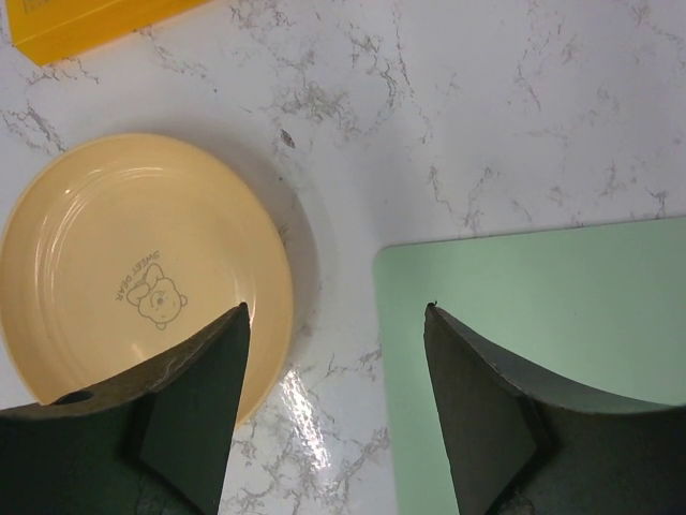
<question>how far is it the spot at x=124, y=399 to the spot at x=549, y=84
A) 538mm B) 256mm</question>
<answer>B) 256mm</answer>
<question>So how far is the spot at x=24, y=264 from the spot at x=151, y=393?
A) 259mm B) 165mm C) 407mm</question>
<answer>A) 259mm</answer>
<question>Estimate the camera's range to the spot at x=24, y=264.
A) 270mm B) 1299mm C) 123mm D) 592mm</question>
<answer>A) 270mm</answer>
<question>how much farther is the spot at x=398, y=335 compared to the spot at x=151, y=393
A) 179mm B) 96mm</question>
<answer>A) 179mm</answer>
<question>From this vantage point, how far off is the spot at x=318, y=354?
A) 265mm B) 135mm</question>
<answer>A) 265mm</answer>
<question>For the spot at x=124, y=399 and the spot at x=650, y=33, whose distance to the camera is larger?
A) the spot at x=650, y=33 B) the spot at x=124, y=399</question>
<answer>A) the spot at x=650, y=33</answer>
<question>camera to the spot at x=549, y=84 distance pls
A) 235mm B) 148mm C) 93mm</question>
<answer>A) 235mm</answer>
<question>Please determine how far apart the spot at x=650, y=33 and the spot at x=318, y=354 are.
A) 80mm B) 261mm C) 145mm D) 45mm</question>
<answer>B) 261mm</answer>
